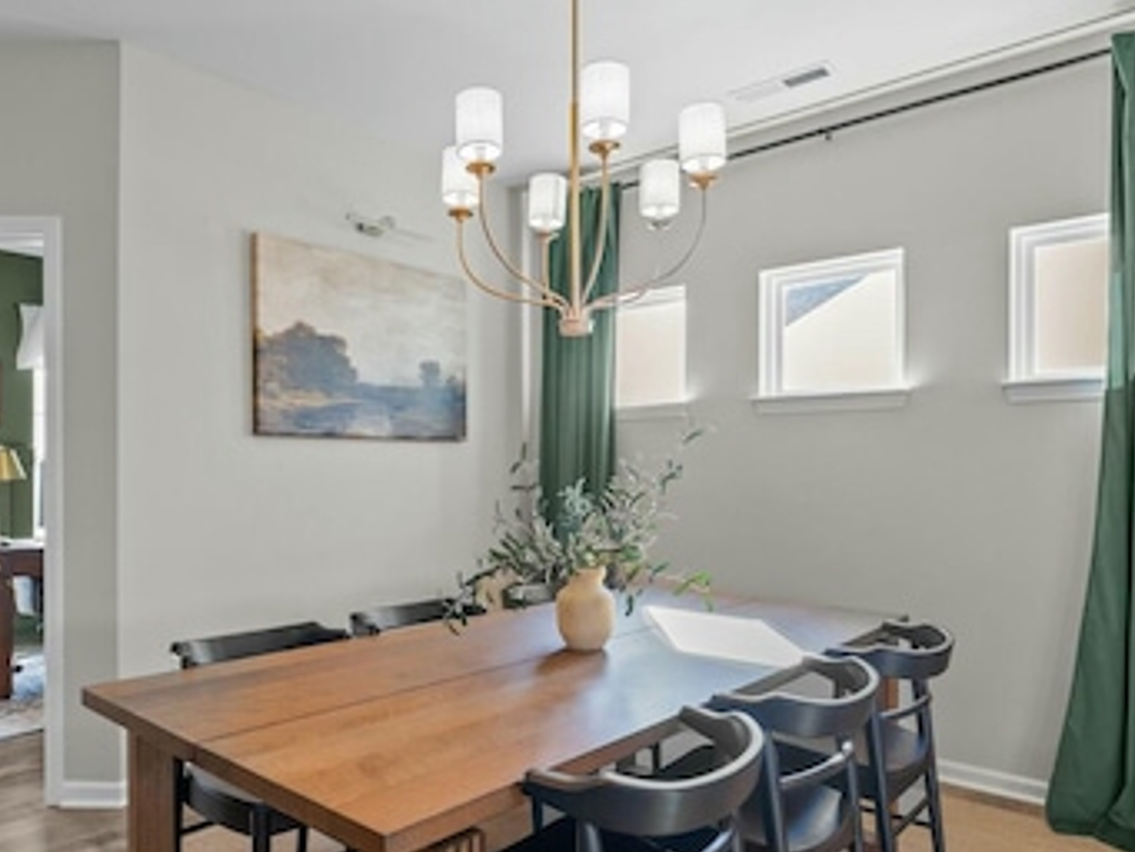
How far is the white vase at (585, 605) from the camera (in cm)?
240.2
